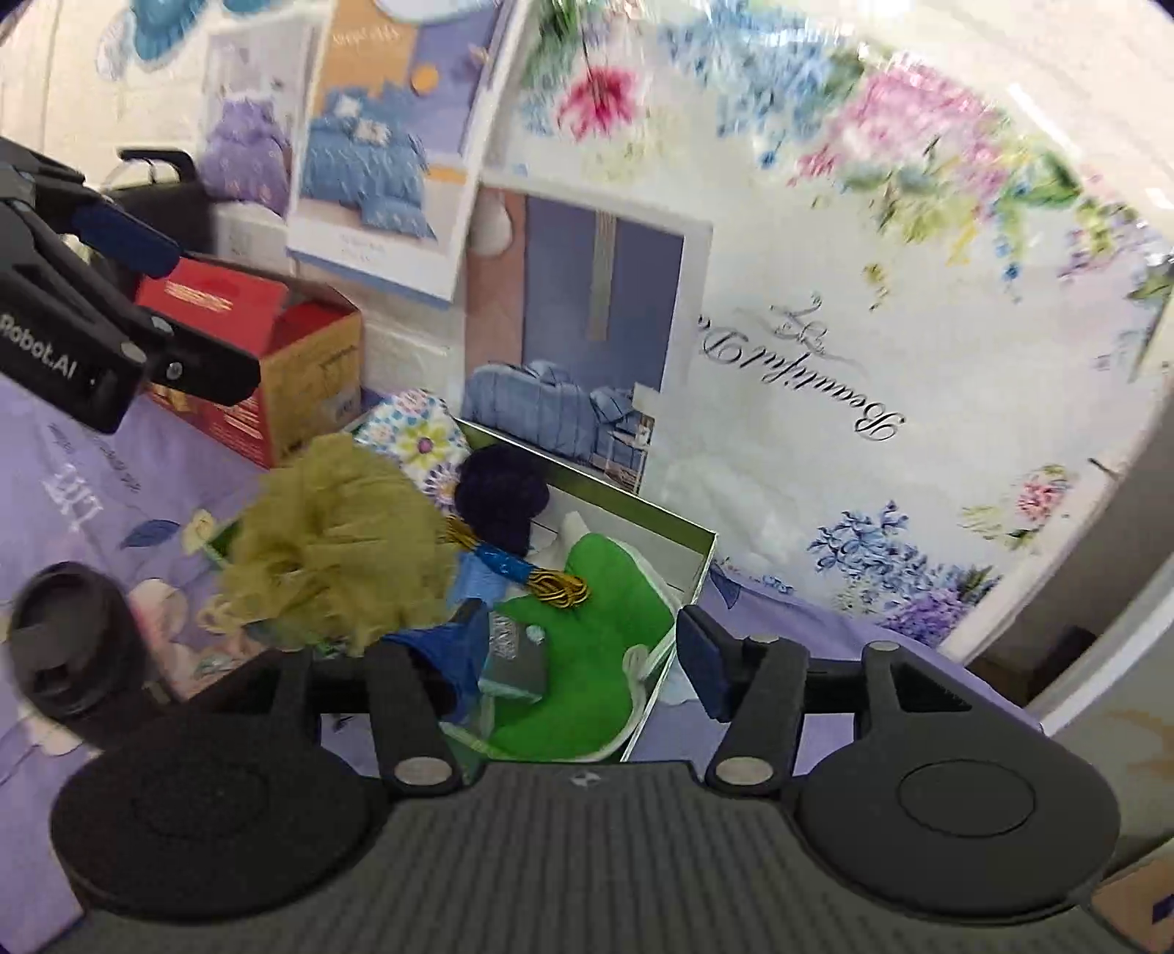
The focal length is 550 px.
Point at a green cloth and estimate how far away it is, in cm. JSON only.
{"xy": [585, 710], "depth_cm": 28.7}
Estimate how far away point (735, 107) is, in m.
0.260
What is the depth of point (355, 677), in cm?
8.1
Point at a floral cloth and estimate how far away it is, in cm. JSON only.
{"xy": [413, 428], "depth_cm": 38.6}
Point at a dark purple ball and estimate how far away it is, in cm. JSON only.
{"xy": [503, 492], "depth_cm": 37.3}
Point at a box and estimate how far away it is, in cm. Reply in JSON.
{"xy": [303, 332], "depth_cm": 39.6}
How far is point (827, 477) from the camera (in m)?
0.355
